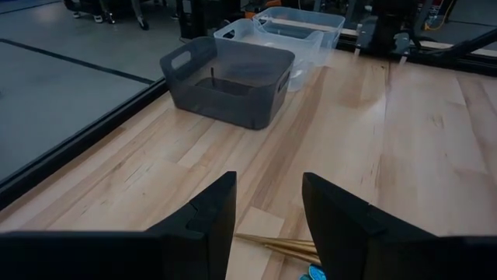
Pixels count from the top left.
**how far is the dark bin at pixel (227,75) in front of gripper along the direction its pointing**
428 mm

**Is the gripper lined up with the dark bin to within 30 mm? Return a boolean.**
false

